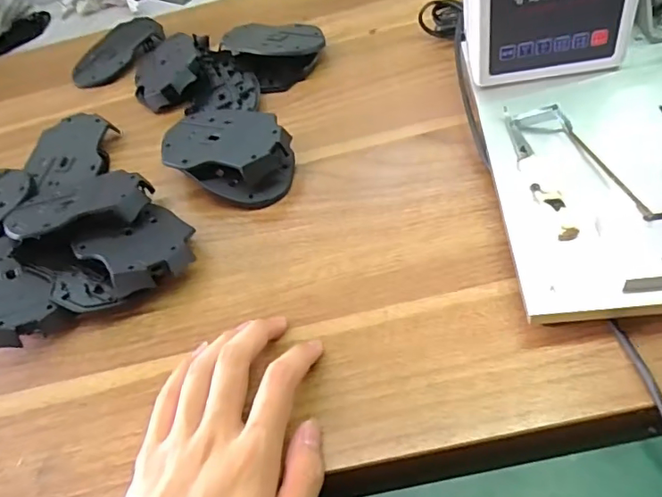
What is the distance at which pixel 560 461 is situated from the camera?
0.29 m

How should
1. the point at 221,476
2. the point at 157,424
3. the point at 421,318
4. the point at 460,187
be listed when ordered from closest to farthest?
the point at 221,476
the point at 157,424
the point at 421,318
the point at 460,187

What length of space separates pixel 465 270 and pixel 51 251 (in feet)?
1.00

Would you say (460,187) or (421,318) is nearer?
(421,318)

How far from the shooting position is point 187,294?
0.38 metres

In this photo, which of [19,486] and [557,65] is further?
[557,65]

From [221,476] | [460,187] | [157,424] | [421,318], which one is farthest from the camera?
[460,187]

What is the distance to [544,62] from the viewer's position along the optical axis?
1.308ft

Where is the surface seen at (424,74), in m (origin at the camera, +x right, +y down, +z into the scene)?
(0.086, -0.160, 0.493)

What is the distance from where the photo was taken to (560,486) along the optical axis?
0.927 feet

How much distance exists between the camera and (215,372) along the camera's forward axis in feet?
0.97

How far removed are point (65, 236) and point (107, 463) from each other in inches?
7.01

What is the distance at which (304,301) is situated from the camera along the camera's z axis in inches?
14.07

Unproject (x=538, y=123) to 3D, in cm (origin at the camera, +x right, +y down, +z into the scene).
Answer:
(14.5, -8.8, 37.7)

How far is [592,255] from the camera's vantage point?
0.994ft

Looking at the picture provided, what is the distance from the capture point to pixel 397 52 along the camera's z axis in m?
0.52

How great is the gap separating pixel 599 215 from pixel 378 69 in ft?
0.90

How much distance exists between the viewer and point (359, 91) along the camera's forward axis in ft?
1.64

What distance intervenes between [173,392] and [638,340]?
26.0cm

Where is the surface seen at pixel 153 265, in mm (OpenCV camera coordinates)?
(-122, 12, 367)

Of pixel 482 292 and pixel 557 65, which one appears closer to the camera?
pixel 482 292

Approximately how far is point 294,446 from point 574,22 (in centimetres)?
33.7

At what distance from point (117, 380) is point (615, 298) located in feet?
0.99
